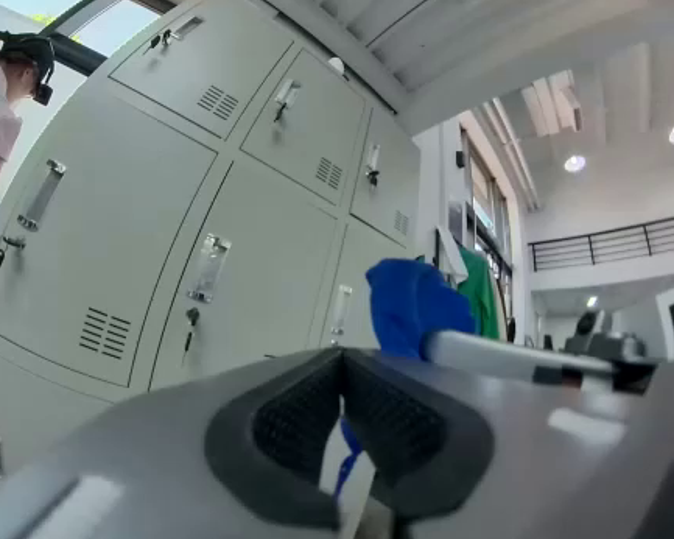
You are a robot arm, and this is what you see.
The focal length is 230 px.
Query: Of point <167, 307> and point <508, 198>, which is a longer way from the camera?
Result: Point <508, 198>
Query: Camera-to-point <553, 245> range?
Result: 4.020 m
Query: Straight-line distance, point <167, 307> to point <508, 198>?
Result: 6.064 m
